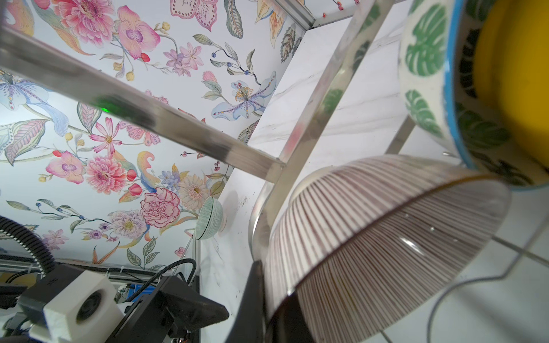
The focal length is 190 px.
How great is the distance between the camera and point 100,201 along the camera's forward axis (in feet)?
2.045

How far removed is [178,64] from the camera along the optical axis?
1.770 ft

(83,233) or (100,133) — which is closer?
(100,133)

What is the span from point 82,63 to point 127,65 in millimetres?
562

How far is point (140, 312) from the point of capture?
19.6 centimetres

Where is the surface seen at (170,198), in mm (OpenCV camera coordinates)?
(-347, 121, 691)

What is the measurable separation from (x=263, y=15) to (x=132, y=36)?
1.149 feet

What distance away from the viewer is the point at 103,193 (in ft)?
2.024

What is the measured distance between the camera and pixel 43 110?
1.615ft

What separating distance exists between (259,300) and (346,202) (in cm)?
4.4

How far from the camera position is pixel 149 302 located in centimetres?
20.4

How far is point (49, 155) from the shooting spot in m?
0.533

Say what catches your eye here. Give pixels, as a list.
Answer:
- striped bowl (371, 231)

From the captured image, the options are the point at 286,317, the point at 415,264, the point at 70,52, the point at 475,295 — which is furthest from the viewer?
the point at 70,52

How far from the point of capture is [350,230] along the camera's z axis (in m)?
0.054

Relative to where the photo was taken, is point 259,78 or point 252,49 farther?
point 259,78

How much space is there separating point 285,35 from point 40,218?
3.024ft

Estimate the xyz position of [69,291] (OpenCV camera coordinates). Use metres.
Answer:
(-0.150, 0.092, 0.145)
